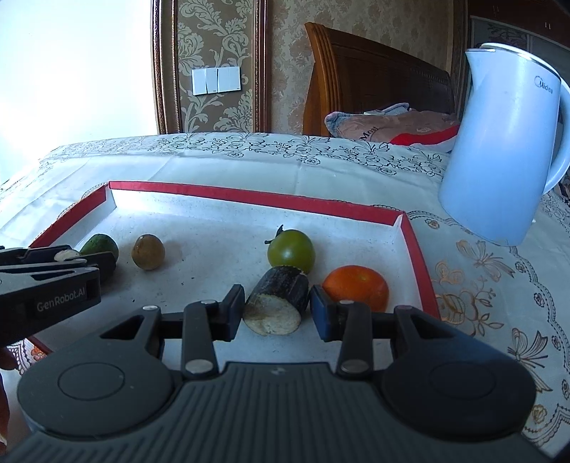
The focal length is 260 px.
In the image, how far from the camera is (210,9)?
24.64 inches

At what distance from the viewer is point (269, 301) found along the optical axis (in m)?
0.12

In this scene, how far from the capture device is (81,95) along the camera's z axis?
58.3 centimetres

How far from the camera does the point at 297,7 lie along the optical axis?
825 mm

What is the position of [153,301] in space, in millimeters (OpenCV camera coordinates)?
(-90, 55, 173)

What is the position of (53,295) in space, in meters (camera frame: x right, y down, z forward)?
(-0.101, 0.032, 0.085)

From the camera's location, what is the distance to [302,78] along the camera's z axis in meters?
1.03

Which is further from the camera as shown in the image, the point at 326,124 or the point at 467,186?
the point at 326,124

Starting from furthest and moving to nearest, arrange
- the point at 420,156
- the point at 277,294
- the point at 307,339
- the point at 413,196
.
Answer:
the point at 420,156, the point at 413,196, the point at 307,339, the point at 277,294

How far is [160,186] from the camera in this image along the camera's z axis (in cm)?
25.3

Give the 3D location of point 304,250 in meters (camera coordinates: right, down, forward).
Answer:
(0.019, 0.017, 0.182)

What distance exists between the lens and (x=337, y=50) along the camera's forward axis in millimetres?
948

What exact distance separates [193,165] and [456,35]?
2.83 meters

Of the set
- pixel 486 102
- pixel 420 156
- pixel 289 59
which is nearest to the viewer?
pixel 486 102

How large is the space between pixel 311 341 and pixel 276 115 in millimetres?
1037

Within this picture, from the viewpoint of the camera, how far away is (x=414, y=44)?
4.488 feet

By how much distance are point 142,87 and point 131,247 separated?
68.8cm

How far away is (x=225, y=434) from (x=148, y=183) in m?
0.26

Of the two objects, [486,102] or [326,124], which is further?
[326,124]

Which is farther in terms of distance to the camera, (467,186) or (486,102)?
(467,186)

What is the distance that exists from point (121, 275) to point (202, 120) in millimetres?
758

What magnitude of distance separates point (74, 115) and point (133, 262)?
29.69 inches

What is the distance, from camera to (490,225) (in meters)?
0.24
